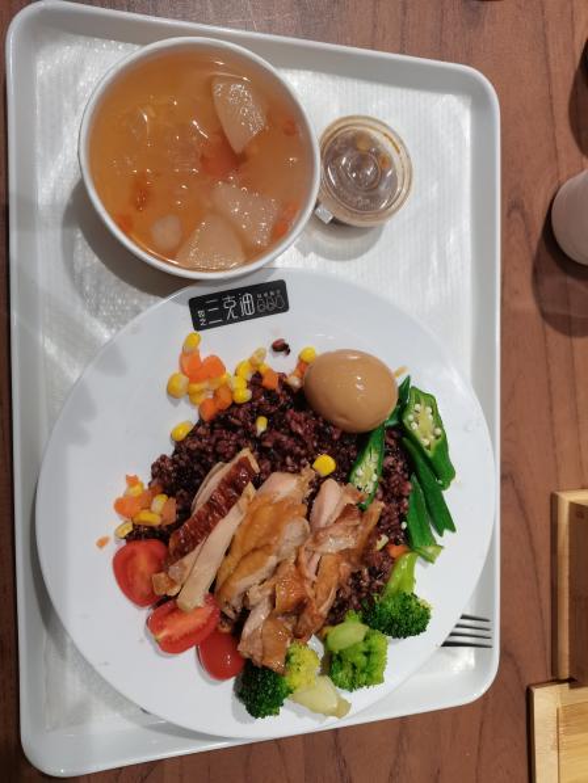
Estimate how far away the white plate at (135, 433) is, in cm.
36.2
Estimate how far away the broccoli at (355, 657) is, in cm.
36.1
